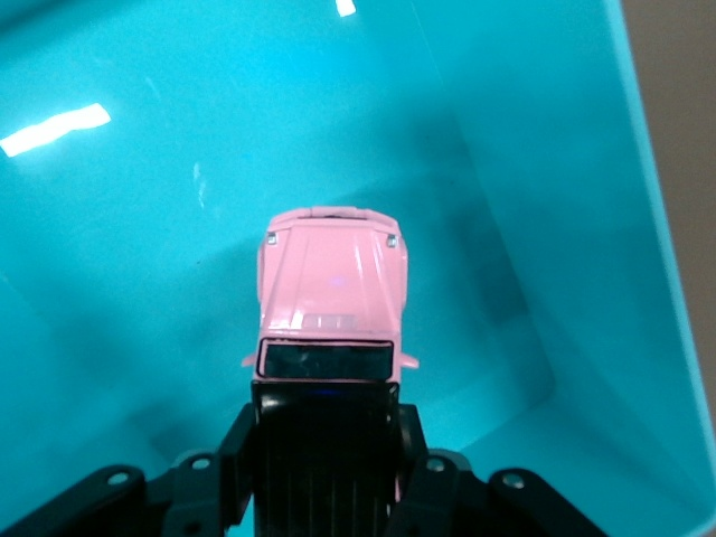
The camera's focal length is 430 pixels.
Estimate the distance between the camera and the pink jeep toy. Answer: 0.141 m
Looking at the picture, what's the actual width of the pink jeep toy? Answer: 0.048 m
